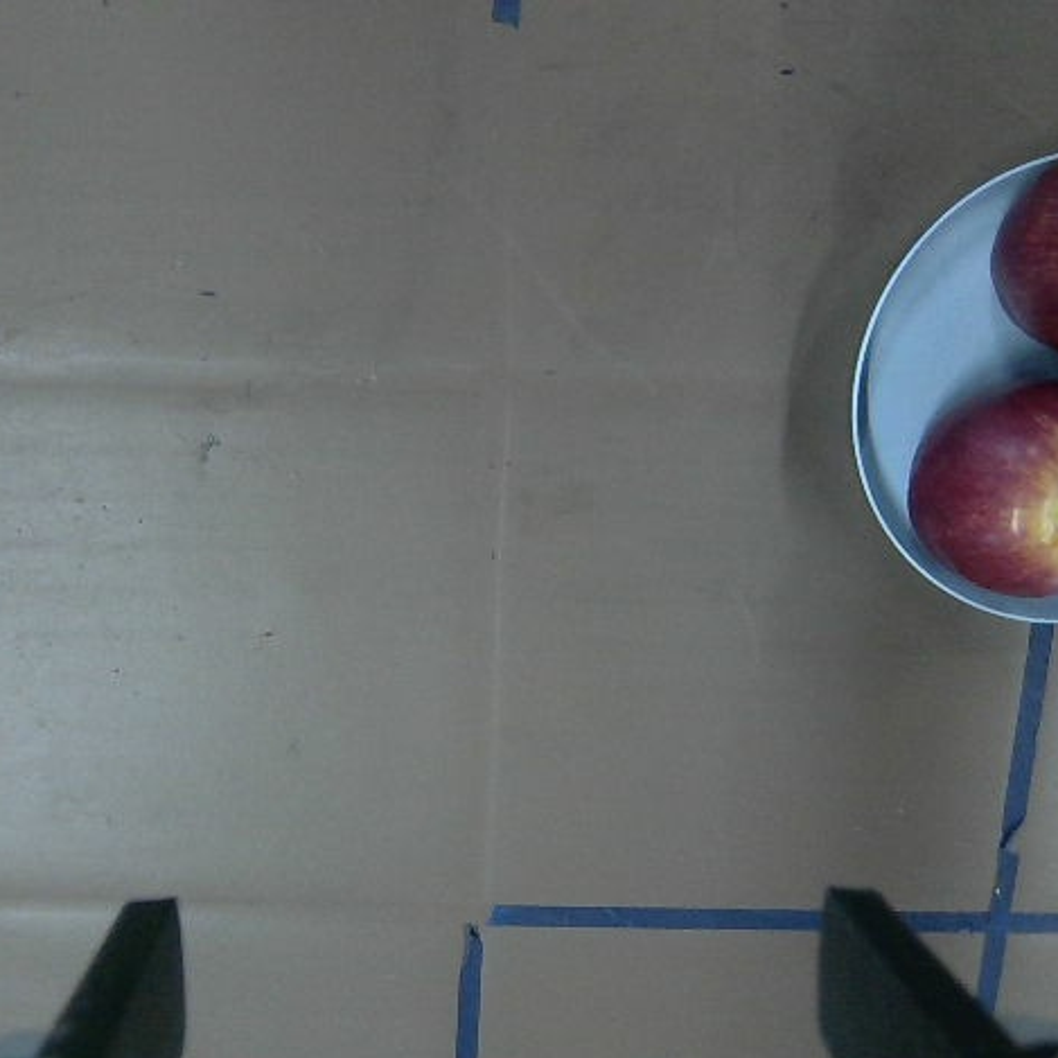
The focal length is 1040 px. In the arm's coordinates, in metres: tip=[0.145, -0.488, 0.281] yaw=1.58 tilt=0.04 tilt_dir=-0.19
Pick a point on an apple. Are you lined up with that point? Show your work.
Apple: pixel (1023, 483)
Where the gripper would land: (454, 590)
Error right in the image ≈ 0.196 m
Error up in the image ≈ 0.047 m
Image right, in the arm's axes = (cos(yaw), sin(yaw)) = (cos(1.58), sin(1.58)) = (-0.009, 1.000)
Image up, in the arm's axes = (-sin(yaw), cos(yaw)) = (-1.000, -0.009)
Move = error right × image right + error up × image up = 0.196 × (-0.009, 1.000) + 0.047 × (-1.000, -0.009) = (-0.049, 0.196) m
Target = tip + move = (0.145, -0.488) + (-0.049, 0.196) = (0.096, -0.292) m
Distance to move = √((-0.049)² + 0.196²) = 0.202 m
Lined up (within 0.02 m)? 0.202 ≥ 0.02, so no
